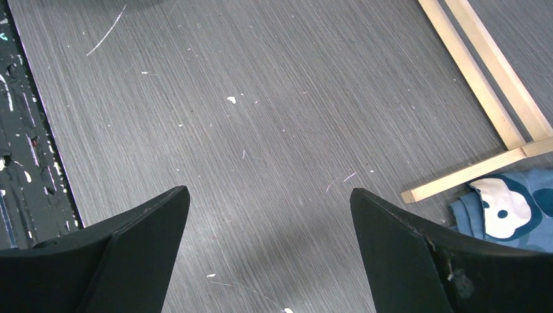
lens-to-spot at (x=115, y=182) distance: 29.2 centimetres
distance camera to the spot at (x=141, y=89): 31.7 centimetres
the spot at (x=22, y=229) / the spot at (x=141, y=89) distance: 18.4 centimetres
